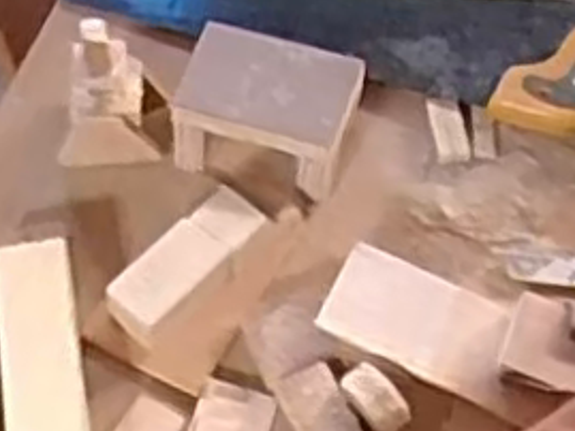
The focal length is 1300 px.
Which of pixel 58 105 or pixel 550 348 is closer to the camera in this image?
pixel 550 348

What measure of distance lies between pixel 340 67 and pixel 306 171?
59 millimetres

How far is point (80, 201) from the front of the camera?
2.353 feet

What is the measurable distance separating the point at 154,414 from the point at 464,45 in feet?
0.91

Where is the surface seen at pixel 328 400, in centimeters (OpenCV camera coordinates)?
(1.9, 8.8, 63.0)

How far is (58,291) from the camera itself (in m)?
0.66

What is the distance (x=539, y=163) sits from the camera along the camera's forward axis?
71.6cm

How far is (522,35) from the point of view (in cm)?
74.4

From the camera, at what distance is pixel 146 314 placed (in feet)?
2.12

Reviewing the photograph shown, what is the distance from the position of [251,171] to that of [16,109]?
148 millimetres

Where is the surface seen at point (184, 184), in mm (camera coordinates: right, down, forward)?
(-57, -18, 725)

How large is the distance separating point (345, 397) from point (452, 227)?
124 mm

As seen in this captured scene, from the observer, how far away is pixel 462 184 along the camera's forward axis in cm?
70.9

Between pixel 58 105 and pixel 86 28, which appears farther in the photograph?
pixel 58 105

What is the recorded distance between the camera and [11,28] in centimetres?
103.0

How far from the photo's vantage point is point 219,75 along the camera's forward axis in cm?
69.4

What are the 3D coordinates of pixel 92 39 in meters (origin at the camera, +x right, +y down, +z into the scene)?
(-0.102, -0.092, 0.671)

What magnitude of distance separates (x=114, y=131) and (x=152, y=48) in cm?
6.8

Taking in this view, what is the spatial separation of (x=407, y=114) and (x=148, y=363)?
205mm

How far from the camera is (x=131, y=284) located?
651 mm
